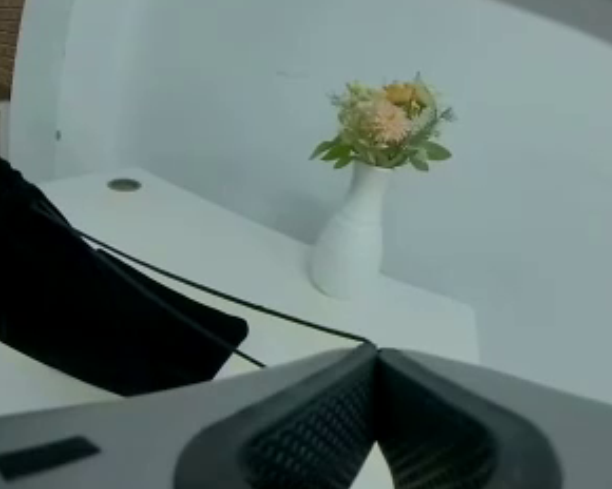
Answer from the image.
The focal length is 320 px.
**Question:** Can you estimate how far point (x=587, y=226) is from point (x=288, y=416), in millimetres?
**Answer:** 759 mm

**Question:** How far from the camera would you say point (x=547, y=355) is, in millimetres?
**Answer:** 668 mm

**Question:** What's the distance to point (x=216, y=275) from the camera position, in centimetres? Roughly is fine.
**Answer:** 46 cm

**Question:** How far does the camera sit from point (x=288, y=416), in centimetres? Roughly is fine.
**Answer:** 7 cm

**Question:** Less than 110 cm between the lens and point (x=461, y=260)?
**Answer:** yes

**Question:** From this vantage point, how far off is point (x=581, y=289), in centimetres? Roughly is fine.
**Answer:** 58 cm

